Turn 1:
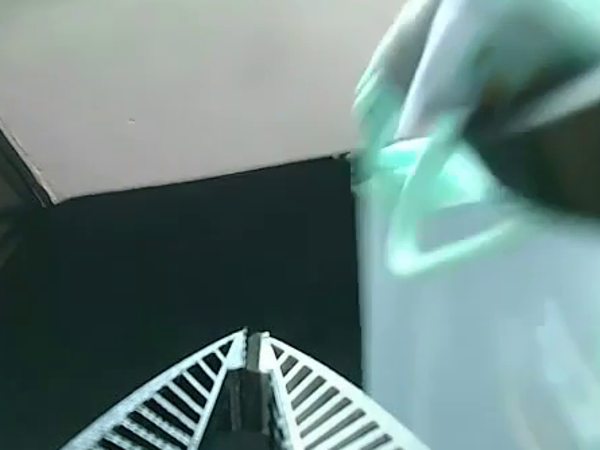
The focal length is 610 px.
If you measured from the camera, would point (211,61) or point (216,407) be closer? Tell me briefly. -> I'd say point (216,407).
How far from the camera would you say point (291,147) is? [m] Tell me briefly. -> The depth is 0.595 meters.
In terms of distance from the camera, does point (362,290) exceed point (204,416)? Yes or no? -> Yes
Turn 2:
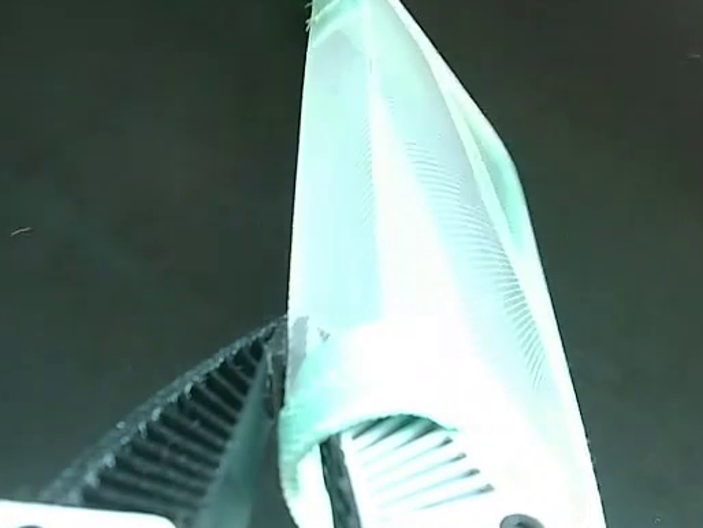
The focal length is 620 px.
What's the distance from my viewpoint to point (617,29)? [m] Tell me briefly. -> That's 0.273 meters.
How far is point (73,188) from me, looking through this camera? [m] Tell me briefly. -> Estimated at 0.224 meters.
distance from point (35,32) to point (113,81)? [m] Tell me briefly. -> About 0.031 meters.
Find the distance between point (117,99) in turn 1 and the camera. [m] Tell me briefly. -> Maybe 0.572 meters.
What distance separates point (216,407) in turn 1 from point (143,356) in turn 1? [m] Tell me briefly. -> Somewhere around 0.320 meters.
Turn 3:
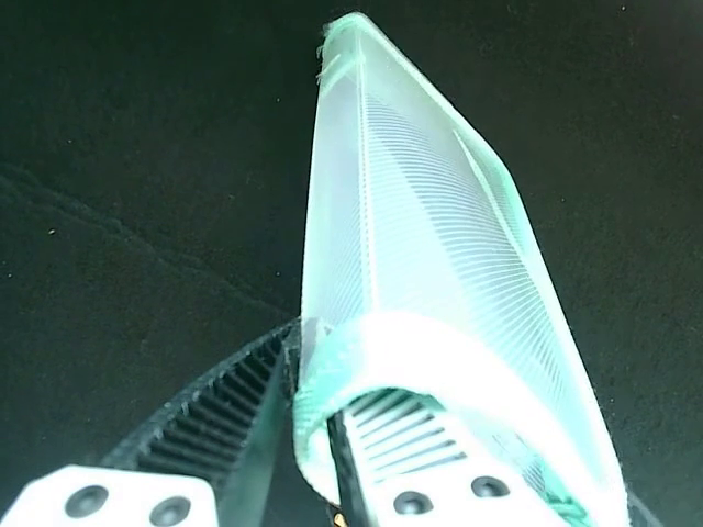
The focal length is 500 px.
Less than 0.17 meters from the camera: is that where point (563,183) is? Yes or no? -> No
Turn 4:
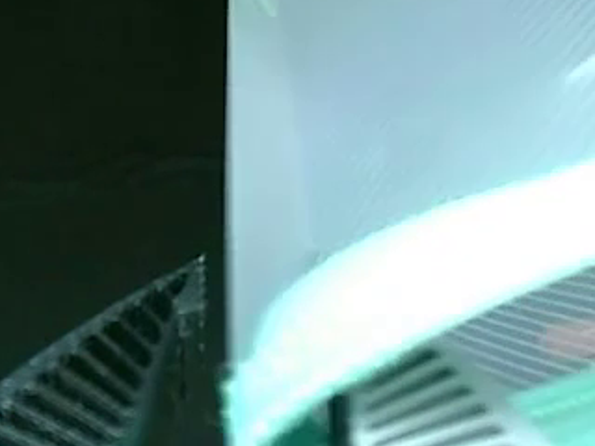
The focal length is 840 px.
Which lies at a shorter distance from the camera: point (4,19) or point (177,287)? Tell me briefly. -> Point (177,287) is in front.
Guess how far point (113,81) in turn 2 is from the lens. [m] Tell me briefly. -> Its depth is about 0.224 meters.
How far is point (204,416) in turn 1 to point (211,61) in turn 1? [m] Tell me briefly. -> Estimated: 0.469 meters.
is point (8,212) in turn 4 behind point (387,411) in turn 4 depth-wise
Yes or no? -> Yes
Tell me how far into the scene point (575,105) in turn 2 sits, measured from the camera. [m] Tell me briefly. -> That's 0.273 meters.
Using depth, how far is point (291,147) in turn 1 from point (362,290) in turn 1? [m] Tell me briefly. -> About 0.225 meters, straight-line.
